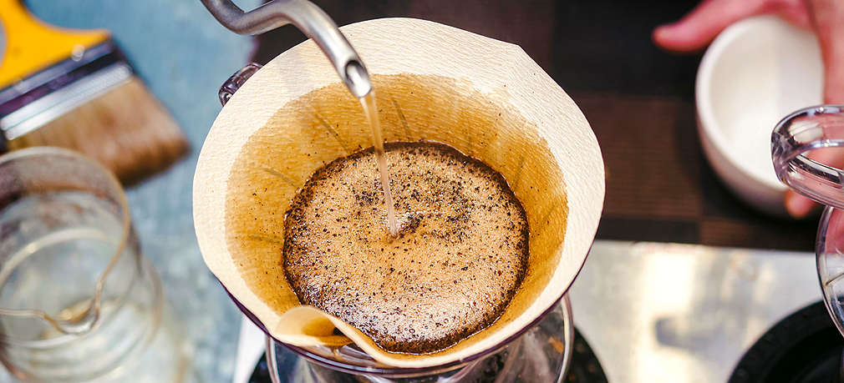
Q1. Straight-line distance, the brush bristles at (116, 133) to the white ceramic bowl at (754, 102)? Report lengths in inches. A rough figure will do.
A1. ~11 inches

Q2. camera to the white paper coffee filter distance pls
Report lengths in inches. A rough figure will do.
A2. ~12 inches

Q3. The surface at (169, 326) to the surface at (480, 292), how far? Report lengths in inches. A rough figure will do.
A3. ~7 inches

Q4. distance the surface at (388, 223) and the surface at (648, 274)
Report lengths in inches. A rough figure will do.
A4. ~4 inches

Q5. Tell me by how much the white ceramic bowl at (754, 102) is farther from the camera than the surface at (480, 292). Report lengths in inches. A rough figure will do.
A5. ~6 inches

Q6. What is the depth value of the brush bristles? Report lengths in inches. A rough figure will do.
A6. ~18 inches

